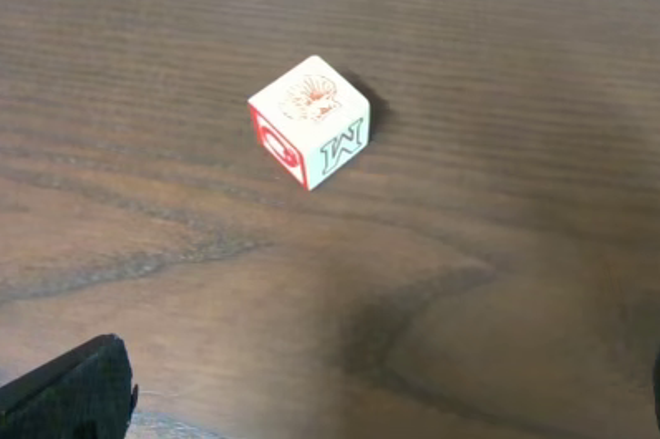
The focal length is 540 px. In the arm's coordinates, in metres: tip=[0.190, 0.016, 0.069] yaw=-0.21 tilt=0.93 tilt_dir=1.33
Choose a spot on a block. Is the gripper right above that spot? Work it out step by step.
Block: at (310, 111)
Going straight down, the gripper lands at: (371, 418)
Error right in the image: about -0.024 m
Error up in the image: about 0.091 m
Image right, in the arm's axes = (cos(yaw), sin(yaw)) = (cos(-0.21), sin(-0.21)) = (0.978, -0.208)
Image up, in the arm's axes = (-sin(yaw), cos(yaw)) = (0.208, 0.978)
Move = error right * image right + error up * image up = -0.024 * (0.978, -0.208) + 0.091 * (0.208, 0.978) = (-0.005, 0.094) m
Target = tip + move = (0.190, 0.016) + (-0.005, 0.094) = (0.185, 0.110) m
Distance to move = sqrt((-0.005)^2 + 0.094^2) = 0.094 m
Lined up (within 0.02 m)? 0.094 >= 0.02, so no
